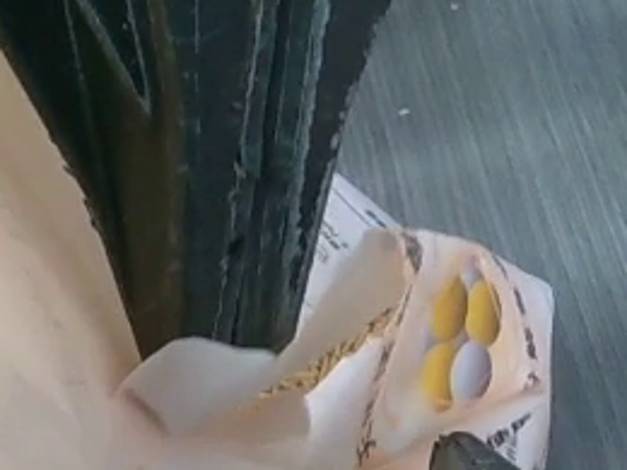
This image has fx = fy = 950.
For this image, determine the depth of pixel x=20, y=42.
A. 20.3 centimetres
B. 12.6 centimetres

B.

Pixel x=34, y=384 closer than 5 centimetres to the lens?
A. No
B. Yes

A.

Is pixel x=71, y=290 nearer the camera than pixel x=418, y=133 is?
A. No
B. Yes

B.

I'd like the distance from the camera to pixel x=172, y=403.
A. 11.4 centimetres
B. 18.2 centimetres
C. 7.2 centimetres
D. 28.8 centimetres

A.

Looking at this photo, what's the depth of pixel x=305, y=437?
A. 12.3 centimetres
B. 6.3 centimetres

A.

